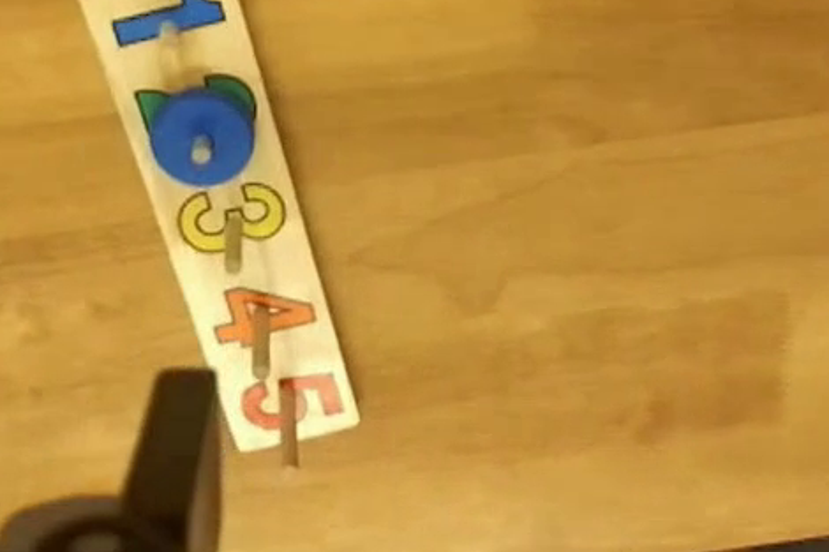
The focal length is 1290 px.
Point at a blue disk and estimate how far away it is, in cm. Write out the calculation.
Pixel: (201, 127)
Edge pixels: (149, 137), (253, 137)
Span in the image = 253 - 149 = 104 px
Actual span ~ 3.8 cm
Depth = focal length * actual span / span in the image = 1290 * 3.8 / 104 = 47.1 cm
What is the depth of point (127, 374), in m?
0.544
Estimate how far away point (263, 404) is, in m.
0.547
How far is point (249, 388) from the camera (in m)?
0.543
